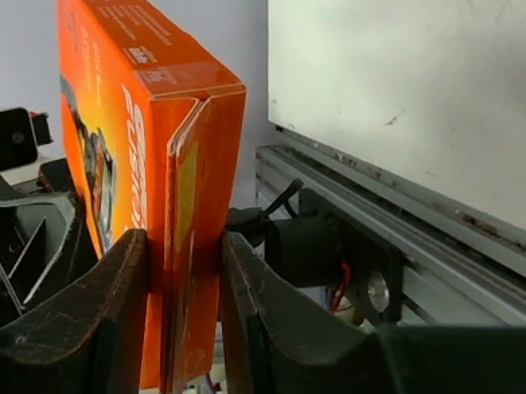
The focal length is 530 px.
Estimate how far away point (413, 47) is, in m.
0.345
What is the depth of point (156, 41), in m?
0.152
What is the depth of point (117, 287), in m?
0.100
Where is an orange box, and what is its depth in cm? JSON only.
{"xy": [154, 109], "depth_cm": 11.7}
